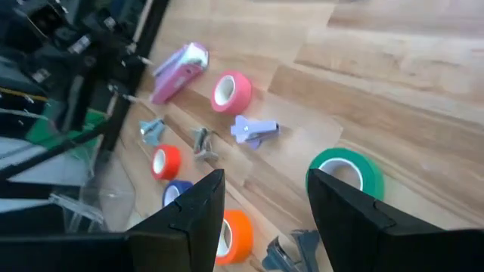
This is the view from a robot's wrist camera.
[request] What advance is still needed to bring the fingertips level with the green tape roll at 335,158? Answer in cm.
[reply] About 9.8 centimeters along the axis.
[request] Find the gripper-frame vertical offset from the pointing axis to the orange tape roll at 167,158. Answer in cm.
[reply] It's 12.8 centimeters down.
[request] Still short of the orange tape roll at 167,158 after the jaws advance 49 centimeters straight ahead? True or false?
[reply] False
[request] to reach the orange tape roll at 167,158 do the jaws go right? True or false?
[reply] False
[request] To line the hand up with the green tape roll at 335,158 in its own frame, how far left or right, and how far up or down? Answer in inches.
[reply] Move 2.7 inches right and 1.5 inches down.
